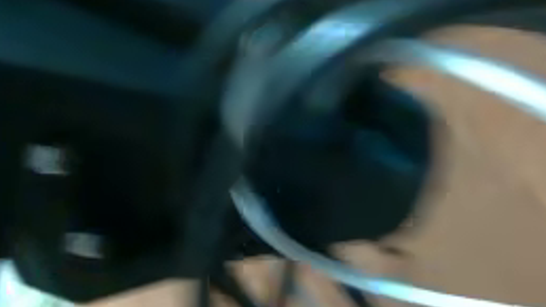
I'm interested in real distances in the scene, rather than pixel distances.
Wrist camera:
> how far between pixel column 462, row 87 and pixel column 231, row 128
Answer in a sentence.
The direct distance between pixel column 462, row 87 and pixel column 231, row 128 works out to 73.6cm.
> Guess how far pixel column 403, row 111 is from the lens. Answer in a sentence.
Along the camera's viewing axis, pixel column 403, row 111 is 11.2cm out.
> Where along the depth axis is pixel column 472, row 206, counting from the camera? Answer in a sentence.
Seen from the camera, pixel column 472, row 206 lies at a depth of 60.1cm.
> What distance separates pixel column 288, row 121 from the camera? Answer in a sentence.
In this image, the depth of pixel column 288, row 121 is roughly 10.4cm.
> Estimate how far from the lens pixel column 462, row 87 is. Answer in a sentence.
Along the camera's viewing axis, pixel column 462, row 87 is 80.5cm out.
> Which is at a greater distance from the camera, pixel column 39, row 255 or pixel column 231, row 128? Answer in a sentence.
Between pixel column 39, row 255 and pixel column 231, row 128, the greater distance from the camera belongs to pixel column 39, row 255.
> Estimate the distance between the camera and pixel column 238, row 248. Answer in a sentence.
From where the picture was taken, pixel column 238, row 248 is about 12.4cm away.
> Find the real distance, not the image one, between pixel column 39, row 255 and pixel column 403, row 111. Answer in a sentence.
Pixel column 39, row 255 and pixel column 403, row 111 sit about 7.4cm from each other.
